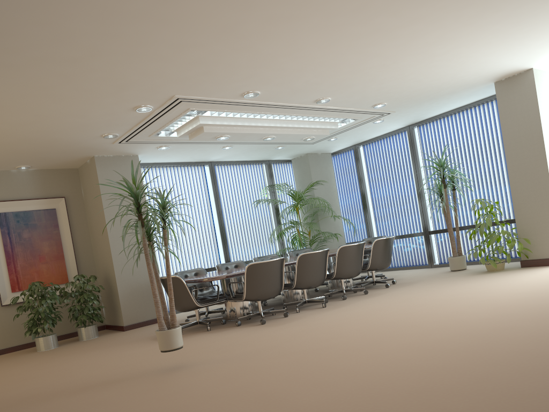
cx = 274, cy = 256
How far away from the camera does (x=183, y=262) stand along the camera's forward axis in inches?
384

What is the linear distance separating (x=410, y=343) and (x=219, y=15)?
326 cm

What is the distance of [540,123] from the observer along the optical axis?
23.7 ft

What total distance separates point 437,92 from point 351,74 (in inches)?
91.1

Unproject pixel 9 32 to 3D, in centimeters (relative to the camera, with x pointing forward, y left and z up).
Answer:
(374, 210, 177)

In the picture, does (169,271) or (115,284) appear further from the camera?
(115,284)

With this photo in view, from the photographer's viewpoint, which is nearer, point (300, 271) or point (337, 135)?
point (300, 271)

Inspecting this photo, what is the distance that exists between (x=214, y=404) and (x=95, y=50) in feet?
10.8

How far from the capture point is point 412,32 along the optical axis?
509 cm

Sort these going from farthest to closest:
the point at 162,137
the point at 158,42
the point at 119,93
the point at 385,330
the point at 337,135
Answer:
the point at 337,135 > the point at 162,137 > the point at 119,93 > the point at 385,330 > the point at 158,42

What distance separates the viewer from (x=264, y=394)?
3.39 m

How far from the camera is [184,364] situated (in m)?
4.78

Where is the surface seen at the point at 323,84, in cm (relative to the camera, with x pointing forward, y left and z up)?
(631, -66, 229)

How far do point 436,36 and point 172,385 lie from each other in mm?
4644

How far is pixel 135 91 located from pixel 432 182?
6.63 m

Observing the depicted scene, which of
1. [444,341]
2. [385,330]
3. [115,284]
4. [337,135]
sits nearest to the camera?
[444,341]

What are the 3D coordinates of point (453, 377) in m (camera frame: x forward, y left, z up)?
(3.06, -1.16, -0.79)

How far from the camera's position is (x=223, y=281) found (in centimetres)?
728

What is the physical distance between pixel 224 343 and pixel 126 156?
14.7 ft

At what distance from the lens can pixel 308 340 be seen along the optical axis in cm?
491

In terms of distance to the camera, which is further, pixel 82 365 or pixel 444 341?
pixel 82 365

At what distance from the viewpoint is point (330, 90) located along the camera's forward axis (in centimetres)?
662

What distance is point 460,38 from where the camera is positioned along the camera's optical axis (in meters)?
5.48
